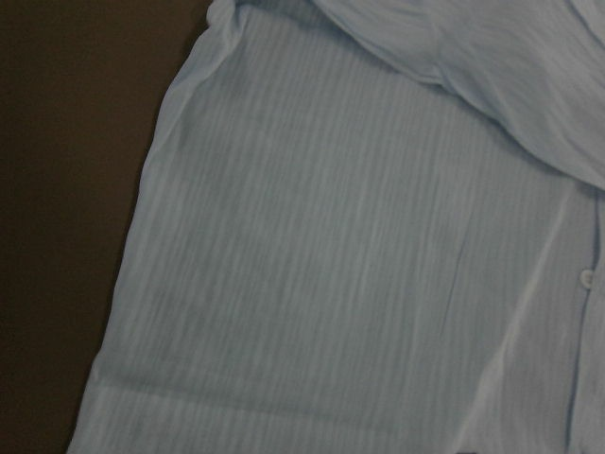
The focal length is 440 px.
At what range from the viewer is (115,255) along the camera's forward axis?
0.20 m

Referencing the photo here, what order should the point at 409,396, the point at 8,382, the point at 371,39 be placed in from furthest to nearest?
the point at 371,39
the point at 409,396
the point at 8,382

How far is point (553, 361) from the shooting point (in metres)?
0.25

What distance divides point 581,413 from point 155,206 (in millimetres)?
256

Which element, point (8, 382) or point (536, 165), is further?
point (536, 165)

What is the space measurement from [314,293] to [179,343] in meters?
0.07

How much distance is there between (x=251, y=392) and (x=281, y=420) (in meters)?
0.02

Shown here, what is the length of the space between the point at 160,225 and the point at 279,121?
0.272 feet

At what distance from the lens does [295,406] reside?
8.37 inches

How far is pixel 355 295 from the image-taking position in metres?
0.23

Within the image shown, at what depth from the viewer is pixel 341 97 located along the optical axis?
9.72 inches

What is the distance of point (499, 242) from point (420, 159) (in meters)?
0.07

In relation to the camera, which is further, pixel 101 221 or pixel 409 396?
pixel 409 396

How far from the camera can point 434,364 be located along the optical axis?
23.3 centimetres

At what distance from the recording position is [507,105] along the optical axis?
269 mm

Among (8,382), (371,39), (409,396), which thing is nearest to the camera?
(8,382)

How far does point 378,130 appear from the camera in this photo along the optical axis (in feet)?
0.82

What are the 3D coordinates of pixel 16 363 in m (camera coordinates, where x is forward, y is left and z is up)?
(0.188, 0.123, -0.057)

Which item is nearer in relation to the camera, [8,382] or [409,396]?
[8,382]

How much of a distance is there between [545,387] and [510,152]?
13.6cm

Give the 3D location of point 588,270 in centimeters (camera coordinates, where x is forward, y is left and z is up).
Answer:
(26.1, -17.0, -2.4)

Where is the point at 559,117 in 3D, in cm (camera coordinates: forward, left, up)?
(27.6, -16.1, 7.1)

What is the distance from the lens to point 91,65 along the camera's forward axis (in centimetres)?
21.4
